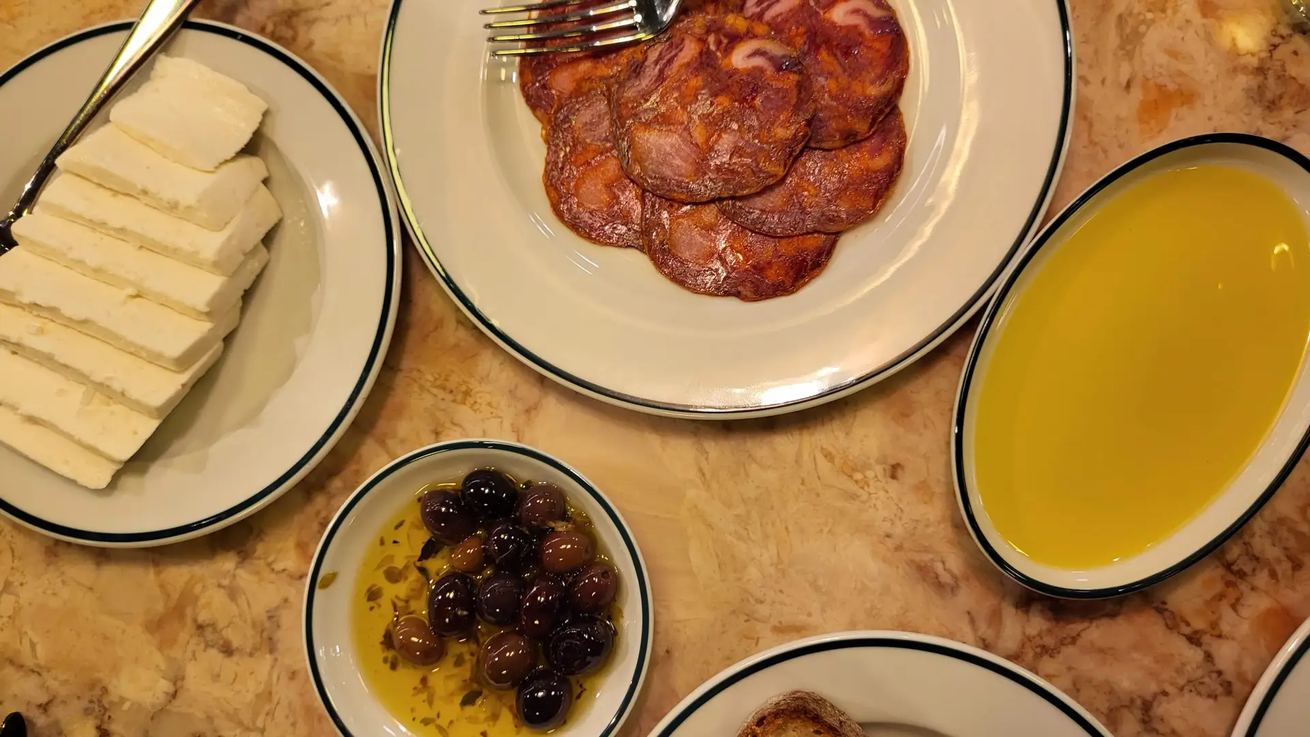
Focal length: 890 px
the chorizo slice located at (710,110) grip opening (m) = 0.07
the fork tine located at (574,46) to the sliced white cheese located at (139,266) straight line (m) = 0.16
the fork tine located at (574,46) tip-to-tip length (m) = 0.05
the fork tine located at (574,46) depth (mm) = 298
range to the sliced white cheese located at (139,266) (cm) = 29
